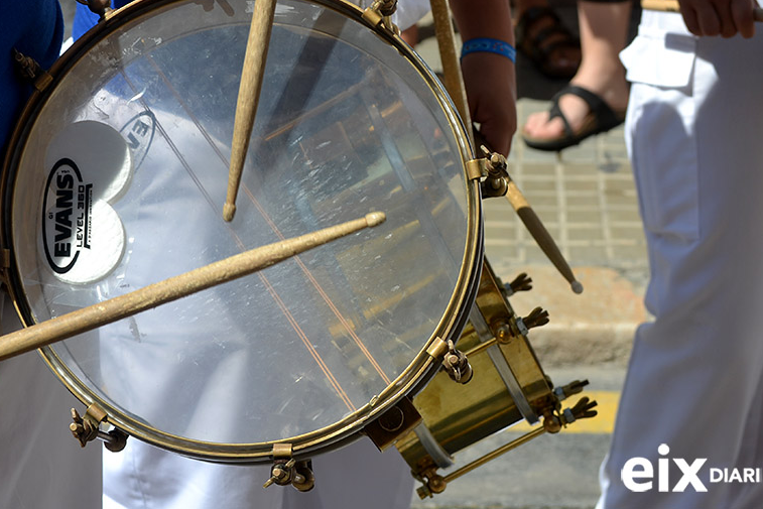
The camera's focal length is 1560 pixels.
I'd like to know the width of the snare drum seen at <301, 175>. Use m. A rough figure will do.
0.37 meters
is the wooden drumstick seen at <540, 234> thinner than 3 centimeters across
Yes
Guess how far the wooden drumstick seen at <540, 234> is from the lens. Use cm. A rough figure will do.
142 centimeters
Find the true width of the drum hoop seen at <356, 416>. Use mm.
358 millimeters
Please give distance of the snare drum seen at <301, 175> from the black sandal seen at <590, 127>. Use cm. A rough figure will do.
168 centimeters
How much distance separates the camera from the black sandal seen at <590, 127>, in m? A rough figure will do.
2.78 meters
